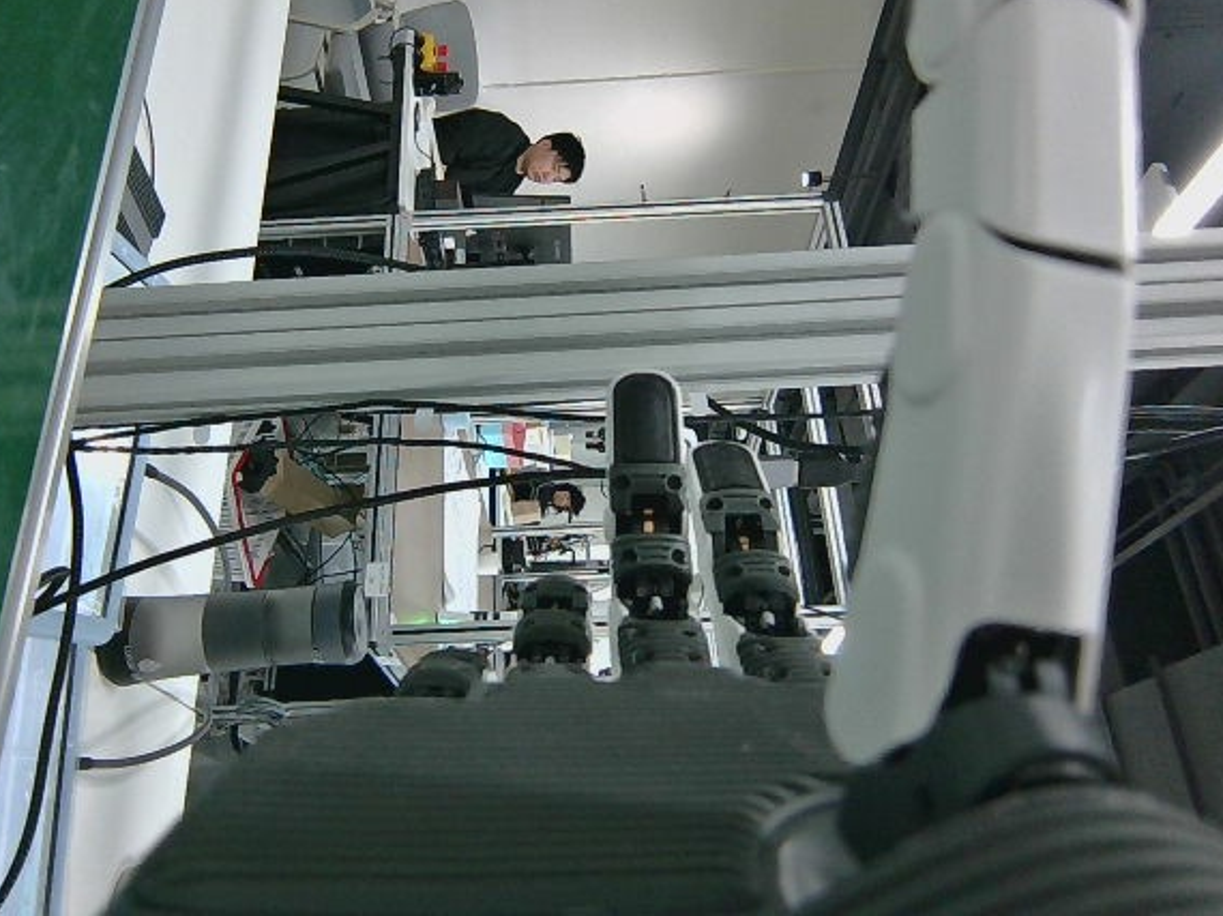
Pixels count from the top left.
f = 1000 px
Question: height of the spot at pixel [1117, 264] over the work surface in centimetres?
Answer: 18.7

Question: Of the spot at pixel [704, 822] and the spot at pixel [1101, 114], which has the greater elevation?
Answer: spot at pixel [1101, 114]

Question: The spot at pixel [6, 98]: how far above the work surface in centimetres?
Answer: 0.0

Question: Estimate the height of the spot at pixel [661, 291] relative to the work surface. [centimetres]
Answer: 20.0

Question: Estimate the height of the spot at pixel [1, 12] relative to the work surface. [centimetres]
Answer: 0.0

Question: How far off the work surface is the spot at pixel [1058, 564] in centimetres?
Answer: 18.0

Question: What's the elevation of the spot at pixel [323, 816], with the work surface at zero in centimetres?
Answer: 12.1

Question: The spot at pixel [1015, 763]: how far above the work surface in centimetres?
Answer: 17.5

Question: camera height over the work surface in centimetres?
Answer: 14.2

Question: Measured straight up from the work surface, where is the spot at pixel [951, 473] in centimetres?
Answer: 17.4

